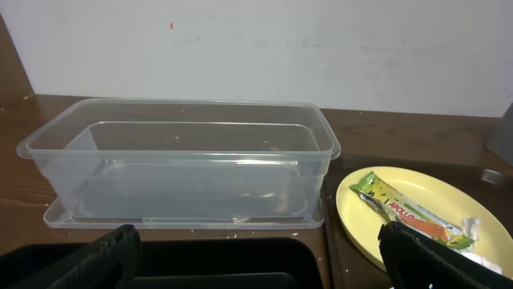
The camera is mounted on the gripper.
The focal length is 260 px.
1. Estimate how much forward motion is left before the fingertips come level with the yellow plate @ 441,197. (in meters)
Approx. 0.207m.
2. how far is the yellow plate @ 441,197 off the gripper centerline, left or right in meters?
0.243m right.
